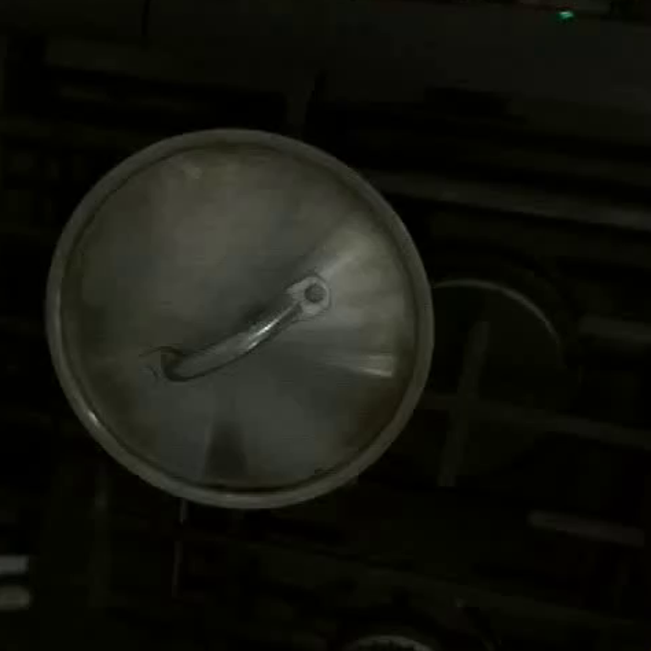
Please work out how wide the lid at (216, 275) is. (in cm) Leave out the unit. 19.2
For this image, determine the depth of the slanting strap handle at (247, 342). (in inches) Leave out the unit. 18.5
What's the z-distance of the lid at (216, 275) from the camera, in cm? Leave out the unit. 49.7
